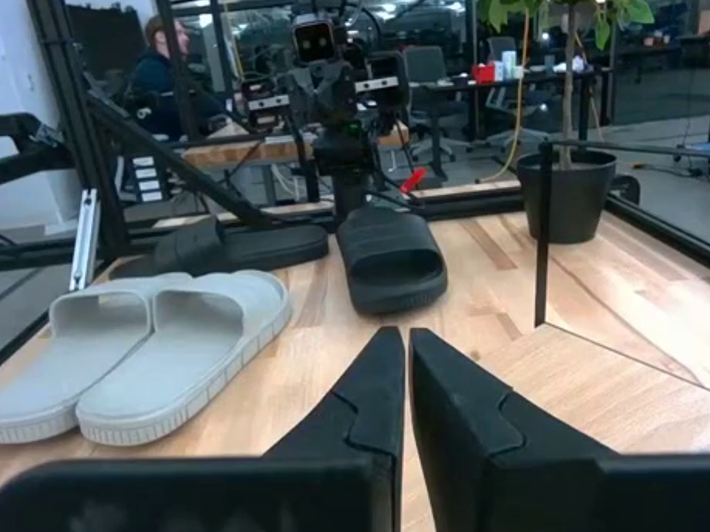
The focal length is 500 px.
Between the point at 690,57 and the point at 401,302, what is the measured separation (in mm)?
5052

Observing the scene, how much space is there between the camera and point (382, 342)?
97 mm

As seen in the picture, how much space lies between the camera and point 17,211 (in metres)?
4.031

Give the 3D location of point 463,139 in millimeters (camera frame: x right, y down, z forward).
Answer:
(1072, -1248, 4948)

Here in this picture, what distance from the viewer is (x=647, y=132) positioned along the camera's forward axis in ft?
14.677

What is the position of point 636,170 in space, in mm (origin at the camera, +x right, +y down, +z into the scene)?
(2214, -749, 3879)

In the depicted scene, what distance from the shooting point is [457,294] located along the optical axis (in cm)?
52.8

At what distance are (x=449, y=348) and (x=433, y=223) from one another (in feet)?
2.190

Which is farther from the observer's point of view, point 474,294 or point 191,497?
point 474,294

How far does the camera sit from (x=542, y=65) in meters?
4.143

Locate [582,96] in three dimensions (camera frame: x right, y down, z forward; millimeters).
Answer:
(1932, -1439, 4198)

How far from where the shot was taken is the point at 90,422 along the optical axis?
355 mm

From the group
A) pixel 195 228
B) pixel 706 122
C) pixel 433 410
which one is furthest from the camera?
pixel 706 122

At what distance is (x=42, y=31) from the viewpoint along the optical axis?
0.643 meters

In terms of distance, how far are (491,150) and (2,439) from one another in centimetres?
510.3

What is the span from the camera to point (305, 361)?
1.455 feet

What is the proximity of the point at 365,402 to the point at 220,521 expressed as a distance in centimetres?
3.7

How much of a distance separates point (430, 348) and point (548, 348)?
0.279 m

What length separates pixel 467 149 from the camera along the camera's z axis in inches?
196.26

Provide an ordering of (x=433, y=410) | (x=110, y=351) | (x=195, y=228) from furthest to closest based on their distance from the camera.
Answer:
(x=195, y=228)
(x=110, y=351)
(x=433, y=410)

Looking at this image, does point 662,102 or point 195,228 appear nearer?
point 195,228

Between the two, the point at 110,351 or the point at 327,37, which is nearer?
the point at 110,351

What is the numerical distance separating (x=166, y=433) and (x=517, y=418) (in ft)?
1.167
